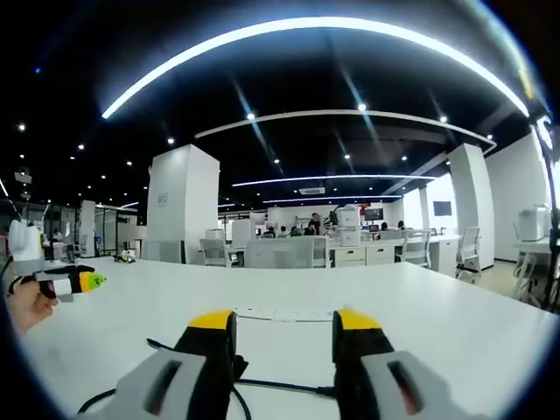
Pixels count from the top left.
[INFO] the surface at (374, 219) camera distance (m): 4.9
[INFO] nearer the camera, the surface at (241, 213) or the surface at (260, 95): surface at (260, 95)
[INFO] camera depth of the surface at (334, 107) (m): 2.5
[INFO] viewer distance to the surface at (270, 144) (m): 3.8
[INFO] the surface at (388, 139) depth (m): 3.3
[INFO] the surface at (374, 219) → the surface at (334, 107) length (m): 3.5
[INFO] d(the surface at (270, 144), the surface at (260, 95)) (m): 1.5
